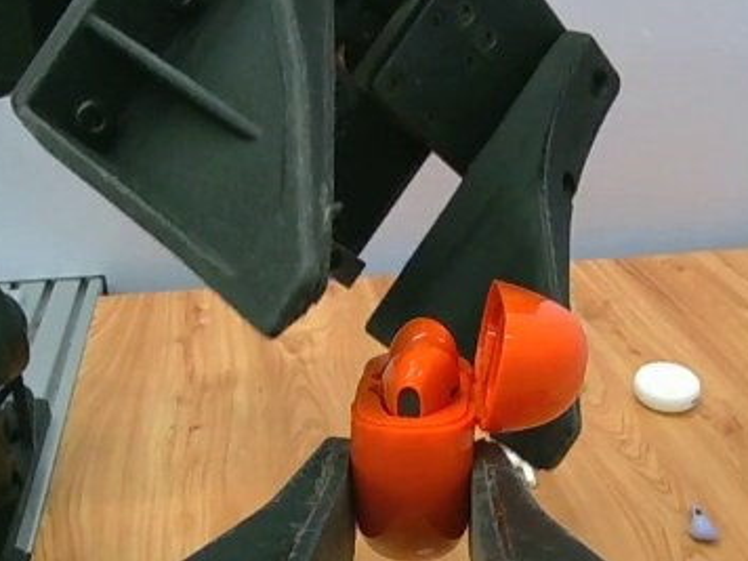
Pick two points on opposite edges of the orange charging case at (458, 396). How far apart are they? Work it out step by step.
Actual size ≈ 4.7 cm
Edge pixels: (358, 517), (542, 296)
Size in the image = √((542 - 358)² + (517 - 296)²) = 288 px
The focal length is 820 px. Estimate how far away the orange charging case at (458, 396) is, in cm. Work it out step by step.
Depth = focal length × actual size / size in the image = 820 × 4.7 / 288 = 13.4 cm
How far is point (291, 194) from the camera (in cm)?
12.4
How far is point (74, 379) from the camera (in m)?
0.61
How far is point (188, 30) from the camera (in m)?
0.16
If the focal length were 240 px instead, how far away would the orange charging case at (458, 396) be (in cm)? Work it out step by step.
Depth = focal length × actual size / size in the image = 240 × 4.7 / 288 = 3.9 cm
